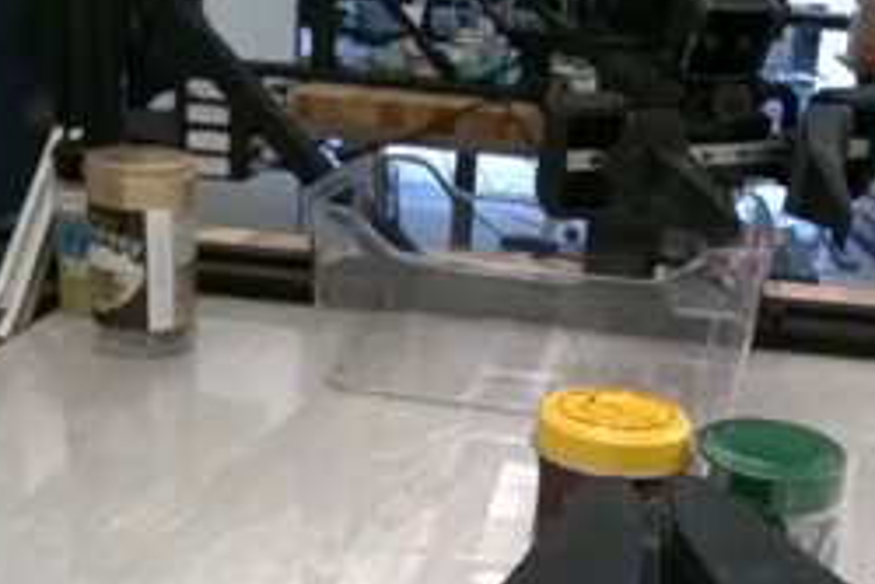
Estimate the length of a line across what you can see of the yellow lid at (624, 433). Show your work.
Actual size ≈ 4.6 cm
Edges: (537, 433), (691, 433)
Size in pixels = 691 − 537 = 154 px
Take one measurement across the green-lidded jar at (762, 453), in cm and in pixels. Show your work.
Actual size ≈ 4.5 cm
Edges: (718, 420), (842, 512)
Size in pixels = √((842 − 718)² + (512 − 420)²) = 154 px
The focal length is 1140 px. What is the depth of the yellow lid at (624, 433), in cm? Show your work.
Depth = focal length × actual size ÷ size in pixels = 1140 × 4.6 ÷ 154 = 34.1 cm
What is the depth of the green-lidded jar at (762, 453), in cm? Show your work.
Depth = focal length × actual size ÷ size in pixels = 1140 × 4.5 ÷ 154 = 33.3 cm
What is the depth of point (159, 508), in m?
0.494
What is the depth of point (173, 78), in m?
0.758
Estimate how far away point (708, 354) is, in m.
0.607
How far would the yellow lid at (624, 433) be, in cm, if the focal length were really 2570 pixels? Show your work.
Depth = focal length × actual size ÷ size in pixels = 2570 × 4.6 ÷ 154 = 76.8 cm
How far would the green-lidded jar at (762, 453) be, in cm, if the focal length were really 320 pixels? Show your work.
Depth = focal length × actual size ÷ size in pixels = 320 × 4.5 ÷ 154 = 9.4 cm
